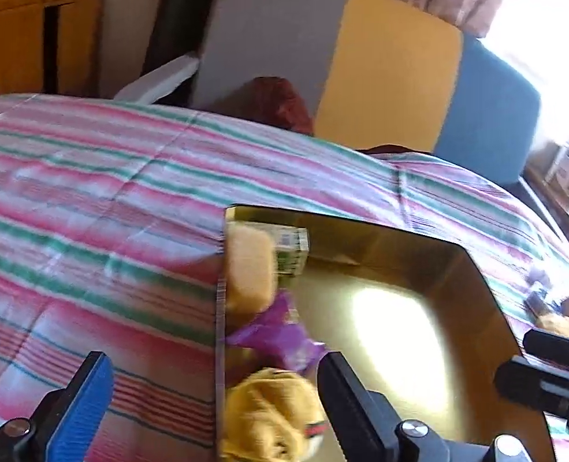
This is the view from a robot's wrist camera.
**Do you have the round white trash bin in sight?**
No

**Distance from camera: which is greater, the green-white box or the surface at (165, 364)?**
The green-white box

